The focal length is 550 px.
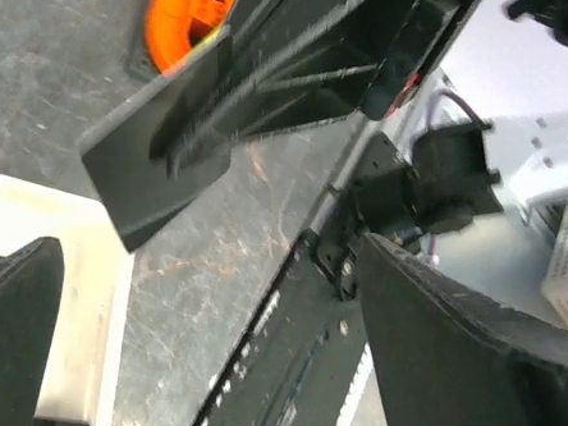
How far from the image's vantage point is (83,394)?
329mm

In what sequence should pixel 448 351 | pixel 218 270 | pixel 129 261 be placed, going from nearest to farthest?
pixel 448 351 < pixel 129 261 < pixel 218 270

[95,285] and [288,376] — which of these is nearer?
[95,285]

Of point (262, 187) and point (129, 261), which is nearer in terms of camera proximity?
point (129, 261)

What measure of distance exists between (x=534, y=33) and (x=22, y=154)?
24.70 inches

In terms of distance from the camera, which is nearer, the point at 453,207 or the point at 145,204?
the point at 145,204

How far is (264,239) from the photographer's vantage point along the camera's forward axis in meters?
0.491

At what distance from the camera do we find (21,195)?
295 millimetres

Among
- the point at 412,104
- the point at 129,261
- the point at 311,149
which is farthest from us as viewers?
the point at 412,104

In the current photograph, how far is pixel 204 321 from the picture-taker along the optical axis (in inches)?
16.83

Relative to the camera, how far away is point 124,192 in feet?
0.556

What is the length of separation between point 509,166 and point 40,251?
41.4 cm

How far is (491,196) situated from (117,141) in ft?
1.256

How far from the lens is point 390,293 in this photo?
126 mm

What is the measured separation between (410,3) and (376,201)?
0.386m

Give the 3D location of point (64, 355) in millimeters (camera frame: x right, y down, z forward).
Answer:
(-139, 90, 341)

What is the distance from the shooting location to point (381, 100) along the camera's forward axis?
0.661ft

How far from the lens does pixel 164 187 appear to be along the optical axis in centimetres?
17.5

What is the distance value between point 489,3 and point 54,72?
55.3 centimetres

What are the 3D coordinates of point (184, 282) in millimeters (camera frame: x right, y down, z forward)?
(-77, 53, 424)

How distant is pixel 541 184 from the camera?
0.461m

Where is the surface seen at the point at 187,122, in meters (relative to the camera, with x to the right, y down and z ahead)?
(-0.029, -0.027, 0.162)

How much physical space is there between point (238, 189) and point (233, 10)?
0.327 metres
